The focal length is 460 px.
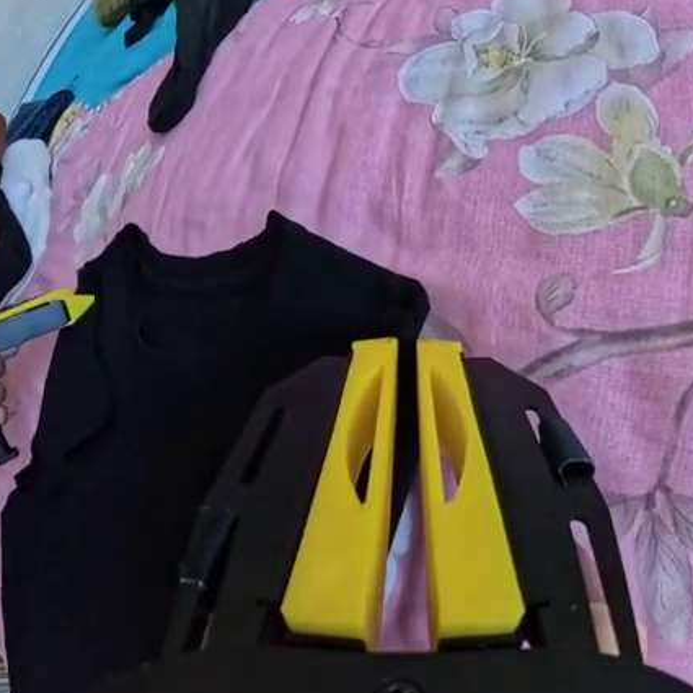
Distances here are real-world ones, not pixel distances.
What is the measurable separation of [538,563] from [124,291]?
14.63 inches

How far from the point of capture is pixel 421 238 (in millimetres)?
209

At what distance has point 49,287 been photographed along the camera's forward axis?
52.4cm

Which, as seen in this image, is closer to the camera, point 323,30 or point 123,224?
point 323,30

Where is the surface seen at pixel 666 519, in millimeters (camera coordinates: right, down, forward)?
(108, 61, 126)

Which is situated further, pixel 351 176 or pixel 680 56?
pixel 351 176

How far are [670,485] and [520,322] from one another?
0.275ft

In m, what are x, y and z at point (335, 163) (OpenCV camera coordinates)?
(-0.008, -0.106, 0.256)

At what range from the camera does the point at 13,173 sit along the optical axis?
60.0cm

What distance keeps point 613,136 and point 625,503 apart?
14.8 centimetres

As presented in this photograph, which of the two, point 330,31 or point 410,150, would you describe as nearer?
point 410,150

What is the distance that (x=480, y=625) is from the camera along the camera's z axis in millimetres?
56

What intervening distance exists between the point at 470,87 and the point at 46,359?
501 millimetres

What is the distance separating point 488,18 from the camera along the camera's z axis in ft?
0.714

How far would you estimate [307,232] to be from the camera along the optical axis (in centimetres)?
25.0

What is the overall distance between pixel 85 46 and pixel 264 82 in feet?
3.416

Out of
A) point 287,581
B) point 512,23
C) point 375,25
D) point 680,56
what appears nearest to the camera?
point 287,581

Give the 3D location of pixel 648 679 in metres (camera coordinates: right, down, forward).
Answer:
(0.036, 0.042, 0.040)

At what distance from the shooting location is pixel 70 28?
110.9 centimetres

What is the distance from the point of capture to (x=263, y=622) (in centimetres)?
5.9

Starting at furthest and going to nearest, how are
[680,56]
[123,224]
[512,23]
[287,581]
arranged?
[123,224] > [512,23] > [680,56] > [287,581]

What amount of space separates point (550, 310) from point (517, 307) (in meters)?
0.014

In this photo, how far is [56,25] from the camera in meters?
1.097
